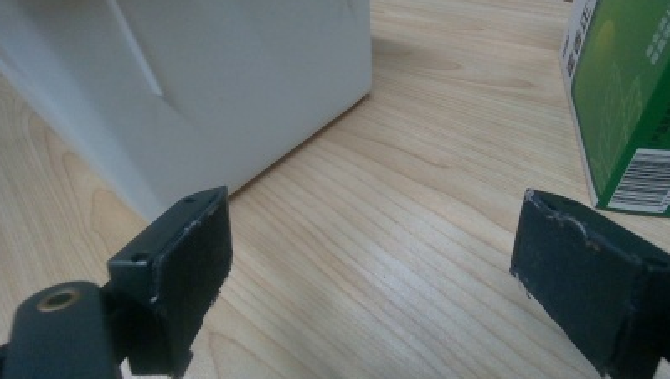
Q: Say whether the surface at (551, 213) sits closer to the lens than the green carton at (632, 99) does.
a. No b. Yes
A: b.
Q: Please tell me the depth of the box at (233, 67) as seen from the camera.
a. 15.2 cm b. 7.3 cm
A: a.
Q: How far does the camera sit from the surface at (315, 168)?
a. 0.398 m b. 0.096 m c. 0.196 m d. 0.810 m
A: c.
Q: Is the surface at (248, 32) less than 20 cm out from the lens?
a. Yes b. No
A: a.
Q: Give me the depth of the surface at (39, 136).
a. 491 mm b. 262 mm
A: b.
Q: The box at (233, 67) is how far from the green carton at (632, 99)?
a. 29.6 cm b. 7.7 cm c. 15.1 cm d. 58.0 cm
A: c.
